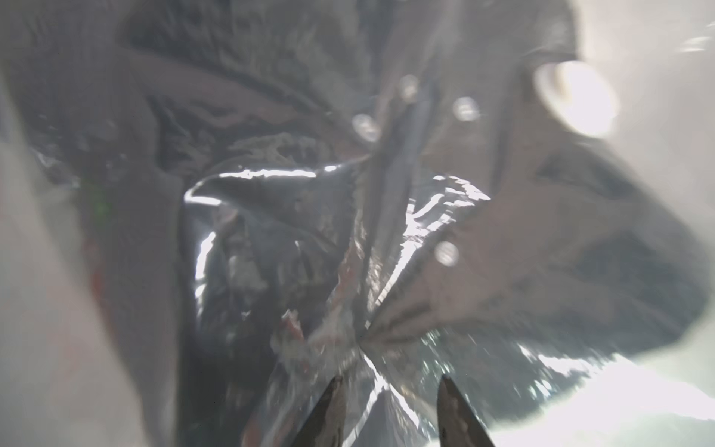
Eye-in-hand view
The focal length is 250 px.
### What depth does the camera see the point at x=512, y=116 at? Tell me briefly.
About 14.1 centimetres.

### Find the depth of the point at x=649, y=114. Answer in a sentence.
The depth is 19.8 centimetres.

### Is distance camera to the point at x=536, y=52 smaller than 10 centimetres?
no

### I'd like the distance from the camera to the point at x=395, y=373. Tell me briefly.
Estimated at 14.0 centimetres.

### What is the Euclidean distance between the point at x=536, y=52 and the point at x=128, y=383? Tell me briefly.
Just about 28.6 centimetres.

### Distance from camera to the point at x=401, y=399: does it exceed 24 centimetres?
no

### From the point at x=368, y=382, how far is the point at x=512, y=116? Tell me briefly.
Close to 16.2 centimetres.

### From the point at x=401, y=399, how far is the point at x=395, y=373? Tell me briefly.
About 1.4 centimetres apart.

